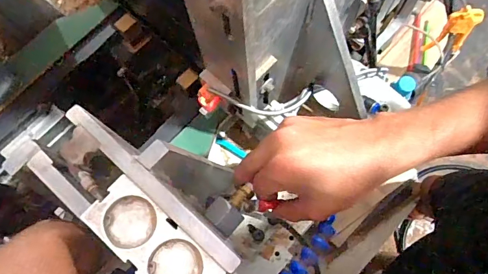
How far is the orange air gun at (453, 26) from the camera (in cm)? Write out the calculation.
Edge pixels: (422, 50), (483, 10)
Real size ~ 13.6 cm
Size in pixels = sqrt((483 - 422)**2 + (50 - 10)**2) = 73 px
Focal length ~ 380 px
Depth = focal length * real size / size in pixels = 380 * 13.6 / 73 = 70.8 cm
